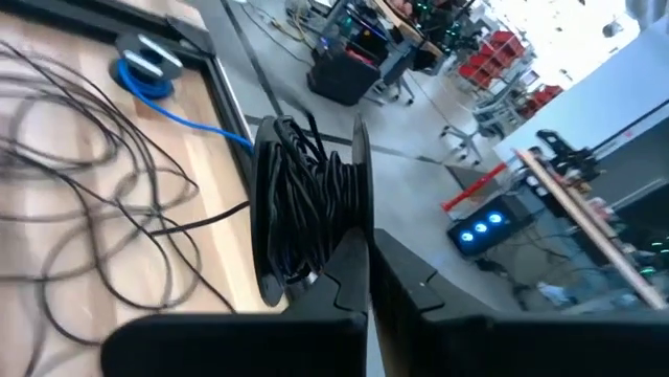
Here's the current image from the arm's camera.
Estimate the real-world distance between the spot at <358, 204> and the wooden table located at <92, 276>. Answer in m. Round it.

approx 0.22 m

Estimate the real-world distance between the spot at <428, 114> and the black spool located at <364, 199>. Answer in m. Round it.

approx 4.36 m

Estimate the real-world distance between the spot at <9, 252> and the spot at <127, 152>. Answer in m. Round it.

approx 0.12 m

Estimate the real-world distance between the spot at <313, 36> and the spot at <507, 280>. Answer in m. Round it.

approx 2.88 m

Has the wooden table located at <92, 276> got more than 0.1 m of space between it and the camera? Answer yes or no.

Yes

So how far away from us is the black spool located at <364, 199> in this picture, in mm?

I'd say 114 mm.

